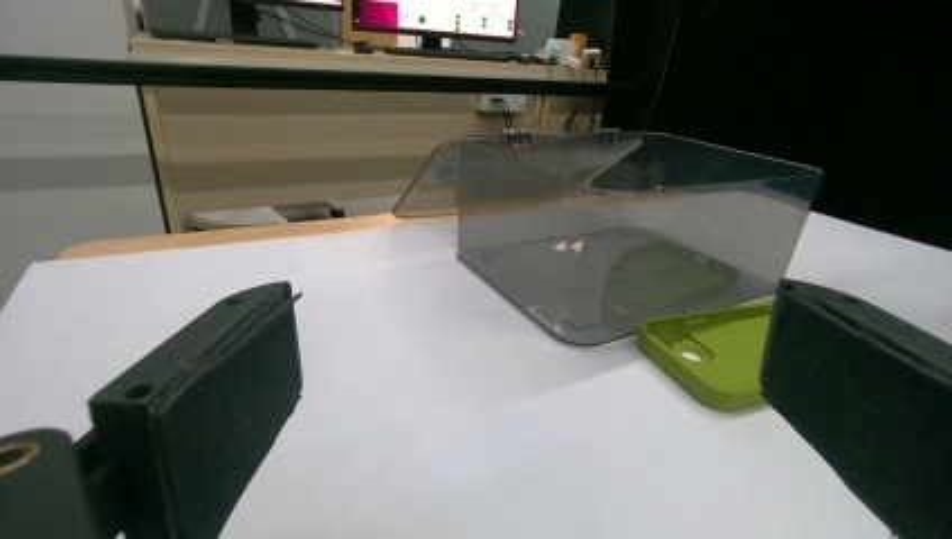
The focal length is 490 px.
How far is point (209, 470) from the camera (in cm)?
6.0
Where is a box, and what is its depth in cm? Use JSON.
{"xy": [629, 225], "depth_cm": 26.6}
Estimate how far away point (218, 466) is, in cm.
6.2
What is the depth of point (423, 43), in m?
1.810
